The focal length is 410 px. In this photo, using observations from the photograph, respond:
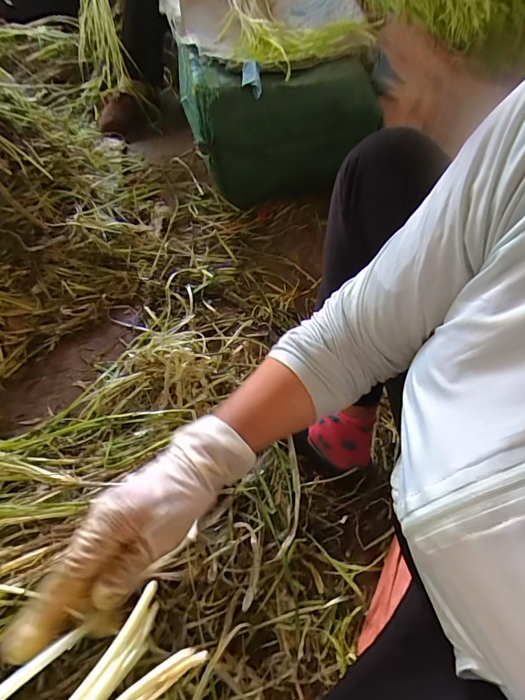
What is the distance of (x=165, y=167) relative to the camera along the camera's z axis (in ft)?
3.445

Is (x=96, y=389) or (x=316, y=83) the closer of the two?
(x=96, y=389)

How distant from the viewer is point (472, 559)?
203 mm

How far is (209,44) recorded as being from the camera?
0.838 m

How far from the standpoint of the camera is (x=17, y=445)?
0.608 meters

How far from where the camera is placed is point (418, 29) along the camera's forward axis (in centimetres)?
104.7

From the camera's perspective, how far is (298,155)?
0.896 m

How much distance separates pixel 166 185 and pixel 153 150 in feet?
0.520

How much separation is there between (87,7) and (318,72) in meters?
0.716

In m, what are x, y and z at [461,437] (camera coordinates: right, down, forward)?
(0.109, 0.048, 0.227)

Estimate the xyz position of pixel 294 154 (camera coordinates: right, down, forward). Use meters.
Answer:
(0.070, -0.422, 0.892)

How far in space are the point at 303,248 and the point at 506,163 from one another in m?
0.731

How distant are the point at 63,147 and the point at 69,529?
0.753 m

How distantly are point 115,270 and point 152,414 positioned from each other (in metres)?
0.361

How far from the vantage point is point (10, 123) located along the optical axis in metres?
0.775

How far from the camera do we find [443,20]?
3.416ft

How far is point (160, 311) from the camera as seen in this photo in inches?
31.77

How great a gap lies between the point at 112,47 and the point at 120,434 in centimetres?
102.0

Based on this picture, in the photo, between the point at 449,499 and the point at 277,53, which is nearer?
the point at 449,499

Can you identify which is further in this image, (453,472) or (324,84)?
(324,84)

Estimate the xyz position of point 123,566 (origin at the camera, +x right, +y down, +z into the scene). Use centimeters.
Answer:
(-9.3, 14.4, 27.6)

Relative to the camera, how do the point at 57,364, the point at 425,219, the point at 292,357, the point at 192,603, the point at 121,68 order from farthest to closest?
the point at 121,68, the point at 57,364, the point at 192,603, the point at 292,357, the point at 425,219

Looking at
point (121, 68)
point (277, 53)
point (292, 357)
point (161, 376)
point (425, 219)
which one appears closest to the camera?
point (425, 219)
